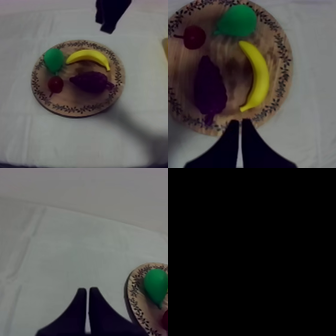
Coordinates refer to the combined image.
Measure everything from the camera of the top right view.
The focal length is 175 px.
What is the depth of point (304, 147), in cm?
41.7
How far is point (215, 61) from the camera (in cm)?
34.7
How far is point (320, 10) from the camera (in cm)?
40.0
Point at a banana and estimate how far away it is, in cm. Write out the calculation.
Location: (258, 76)
Edges: (254, 46), (255, 107)
Size in the image = sqrt((255 - 254)^2 + (107 - 46)^2) = 61 px
True size ≈ 12.3 cm
Distance from the camera = focal length * true size / size in the image = 175 * 12.3 / 61 = 35.3 cm
